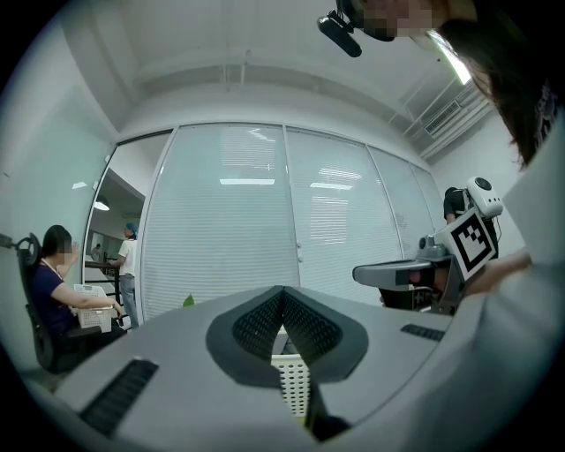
line length the surface at <189, 130> to the surface at <305, 238> - 149 centimetres
the surface at <312, 152> depth from viewpoint - 117 centimetres
camera-to-surface at <189, 130> distance - 99 centimetres
depth reading for the surface at <195, 287> - 68 centimetres
viewer distance to the surface at <181, 293> - 65 centimetres
nearest to cam (the surface at <332, 188>|the surface at <305, 238>) - The surface at <305, 238>
the surface at <272, 197> depth - 94 centimetres
